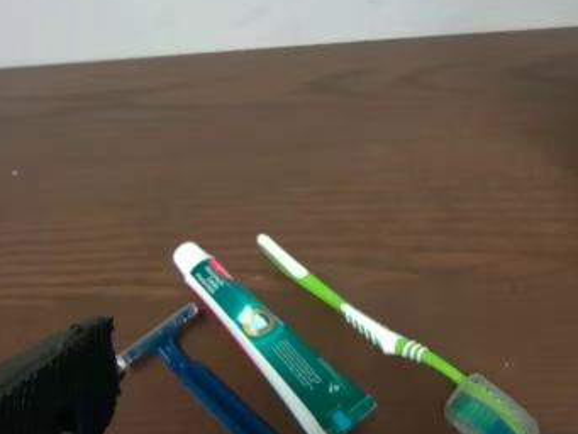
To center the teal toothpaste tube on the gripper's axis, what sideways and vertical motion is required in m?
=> 0.017 m to the left, 0.144 m down
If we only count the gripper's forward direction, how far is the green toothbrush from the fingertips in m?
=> 0.089 m
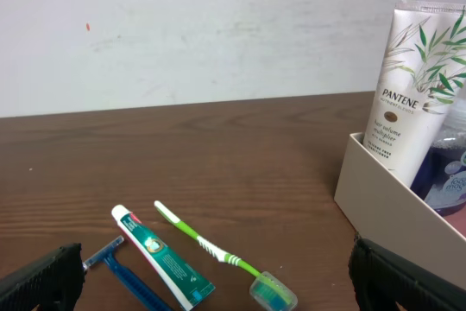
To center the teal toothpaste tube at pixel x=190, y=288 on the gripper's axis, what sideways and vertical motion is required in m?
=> 0.017 m to the left, 0.143 m down
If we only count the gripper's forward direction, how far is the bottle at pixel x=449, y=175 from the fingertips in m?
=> 0.160 m
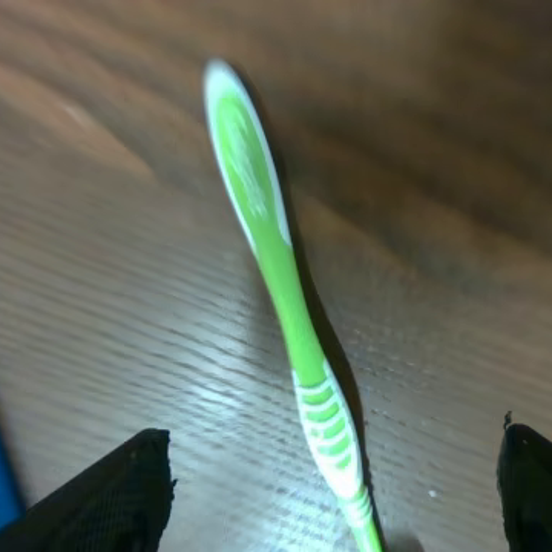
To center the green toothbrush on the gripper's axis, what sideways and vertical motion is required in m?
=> 0.020 m to the left, 0.039 m up
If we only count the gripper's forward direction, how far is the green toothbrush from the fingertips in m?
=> 0.065 m
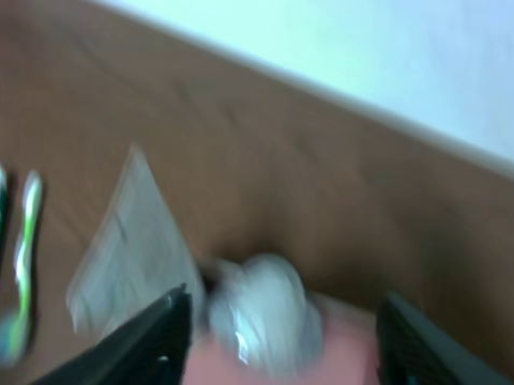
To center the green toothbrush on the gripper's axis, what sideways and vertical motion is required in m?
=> 0.237 m to the left, 0.167 m down
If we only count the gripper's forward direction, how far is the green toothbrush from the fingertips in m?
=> 0.149 m
